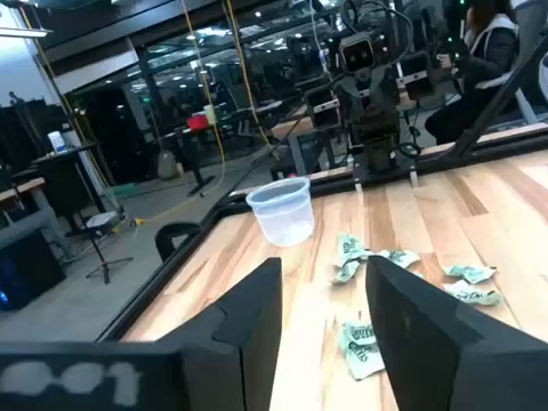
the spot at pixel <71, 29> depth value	15.1 feet
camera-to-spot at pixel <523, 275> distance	1.2 feet
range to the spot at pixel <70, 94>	15.5 feet
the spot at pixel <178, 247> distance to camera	2.3 feet
